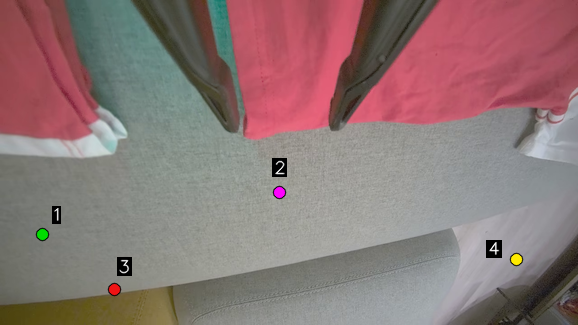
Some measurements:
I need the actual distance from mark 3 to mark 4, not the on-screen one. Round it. approximately 203 cm
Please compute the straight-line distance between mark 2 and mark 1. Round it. approximately 19 cm
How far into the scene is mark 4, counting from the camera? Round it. approximately 132 cm
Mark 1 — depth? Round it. approximately 16 cm
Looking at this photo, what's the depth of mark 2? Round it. approximately 18 cm
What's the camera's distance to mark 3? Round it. approximately 22 cm
